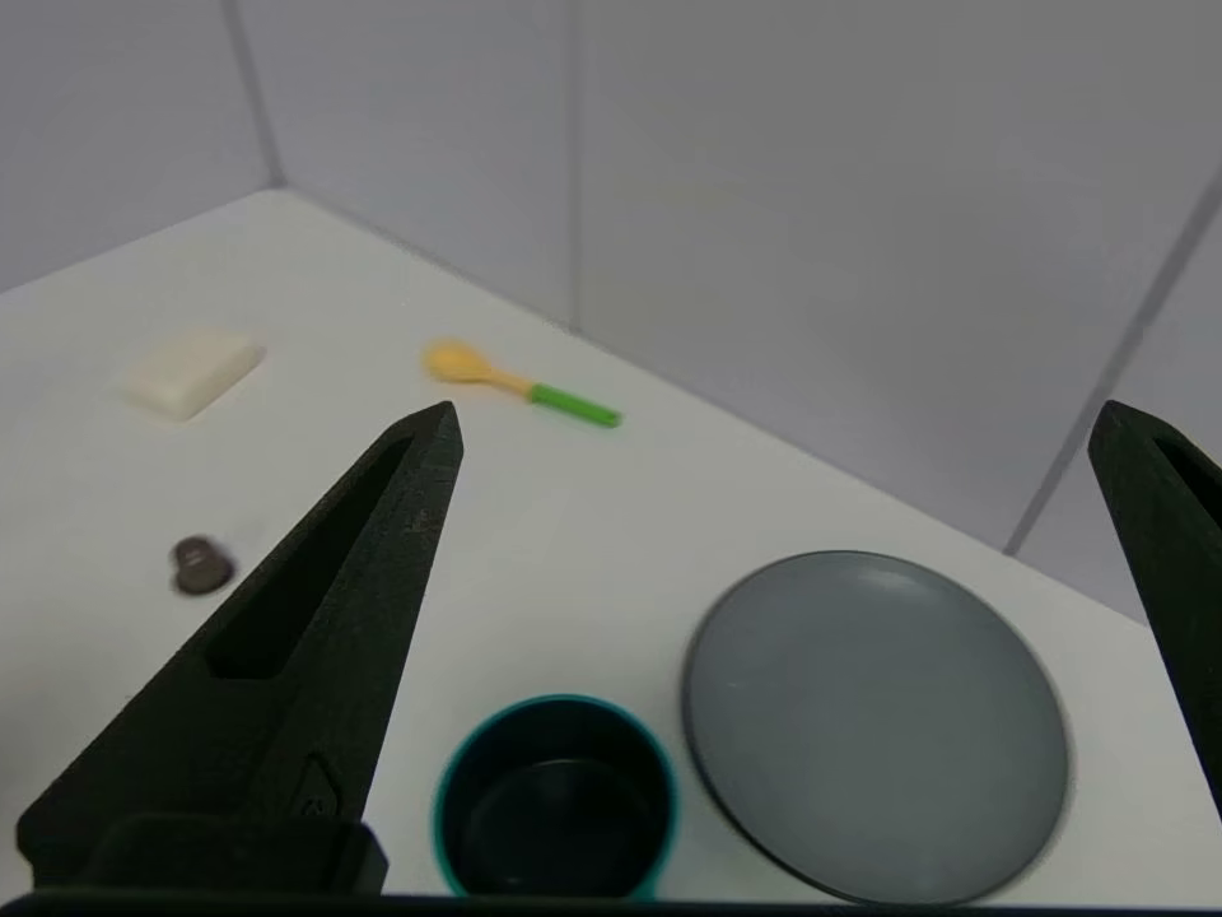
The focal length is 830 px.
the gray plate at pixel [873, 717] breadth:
22.8 cm.
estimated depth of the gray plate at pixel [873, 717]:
49.9 cm.
